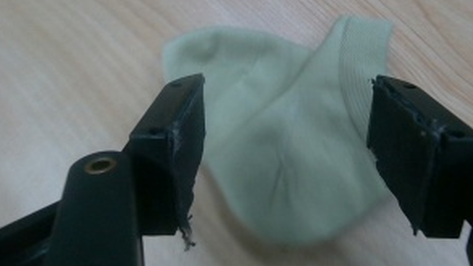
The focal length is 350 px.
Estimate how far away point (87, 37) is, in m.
0.168
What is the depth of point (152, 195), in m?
0.074
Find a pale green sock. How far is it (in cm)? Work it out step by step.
Position in the image: (288, 92)
Edge pixels: (276, 37), (291, 243)
Apparent span = sqrt((291 - 276)^2 + (243 - 37)^2) = 207 px
Actual span: about 8.0 cm
Depth = focal length * actual span / apparent span = 350 * 8.0 / 207 = 13.5 cm
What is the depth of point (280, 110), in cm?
14.1
